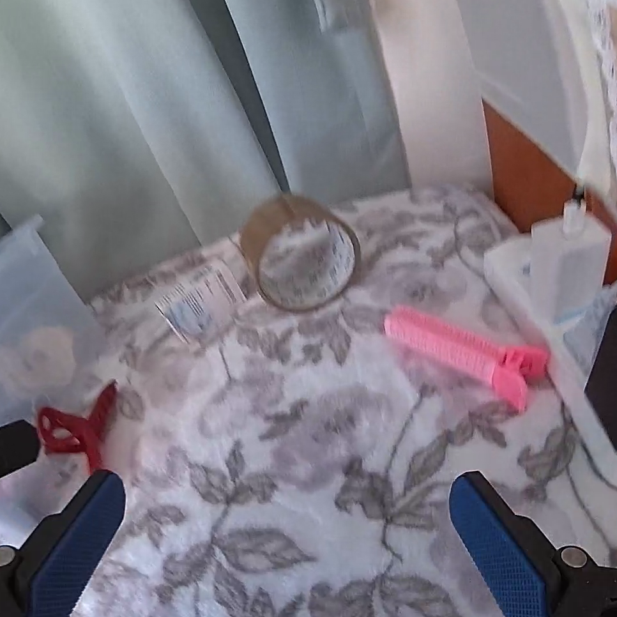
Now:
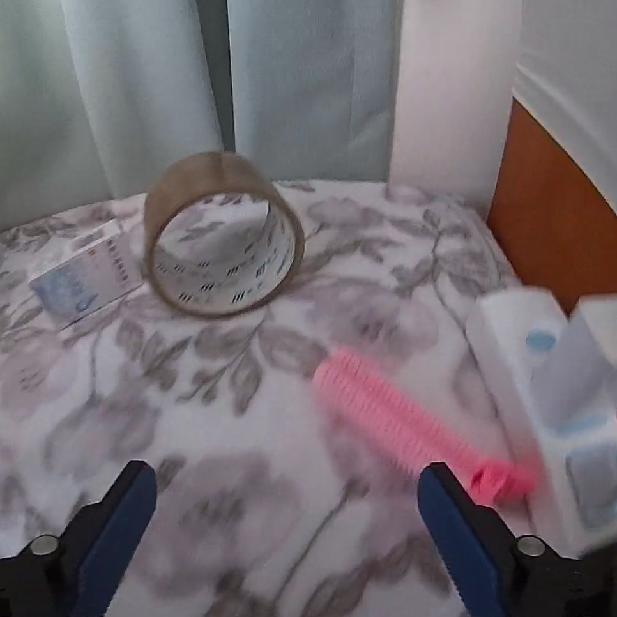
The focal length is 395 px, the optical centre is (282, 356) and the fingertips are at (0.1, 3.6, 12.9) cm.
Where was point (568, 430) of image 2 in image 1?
[561, 318]
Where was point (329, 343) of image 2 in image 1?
[391, 307]
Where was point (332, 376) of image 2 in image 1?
[395, 322]
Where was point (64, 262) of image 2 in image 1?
[186, 293]
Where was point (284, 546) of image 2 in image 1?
[386, 436]
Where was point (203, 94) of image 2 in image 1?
[256, 153]
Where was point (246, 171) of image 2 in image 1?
[307, 205]
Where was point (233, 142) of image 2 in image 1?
[287, 185]
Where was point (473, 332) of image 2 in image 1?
[489, 278]
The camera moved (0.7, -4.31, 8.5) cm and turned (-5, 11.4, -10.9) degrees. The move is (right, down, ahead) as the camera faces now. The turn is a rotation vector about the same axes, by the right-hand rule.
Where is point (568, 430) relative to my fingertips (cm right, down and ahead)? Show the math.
In image 1: (561, 318)
Lens distortion: large, but it mostly cancels out here
Without the rotation = (561, 318) rotated by (5, -11.4, 10.9) degrees = (463, 330)
Parallax in x = 463 - 568 = -105 px
Pixels from centre = 463 - 282 = 181 px
Depth = (focal length * move right - pixels from centre * move ahead) / parallax = (395 * 0.7 - 181 * 8.5) / (-105) = (276.5 - 1538.5) / (-105) = -1262 / (-105) = 12.0 cm
Right of the camera ~ 11.0 cm
Down from the camera ~ 2.8 cm
Offset = (right, down, depth) - fingertips = (11.0, 2.8, 12.0) - (0.1, 3.6, 12.9) = (10.9, -0.8, -0.9) cm
Between the fingers? no
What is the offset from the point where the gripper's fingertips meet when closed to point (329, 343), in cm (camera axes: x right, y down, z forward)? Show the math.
In image 1: (391, 307)
Lens distortion: small
Without the rotation = (391, 307) rotated by (5, -11.4, 10.9) degrees = (321, 288)
Parallax in y = 288 - 343 = -55 px
Pixels from centre = 288 - 356 = -68 px
Depth = (focal length * move down - pixels from centre * move ahead) / parallax = (395 * (-4.31) - (-68) * 8.5) / (-55) = (-1702.45 - (-578)) / (-55) = -1124.45 / (-55) = 20.4 cm
Right of the camera = (x - centre x) * depth / focal length = (329 - 282) * 20.4 / 395 = 2.4 cm
Down from the camera = (y - centre y) * depth / focal length = (343 - 356) * 20.4 / 395 = -0.7 cm
Offset = (right, down, depth) - fingertips = (2.4, -0.7, 20.4) - (0.1, 3.6, 12.9) = (2.3, -4.3, 7.5) cm
Between the fingers? no
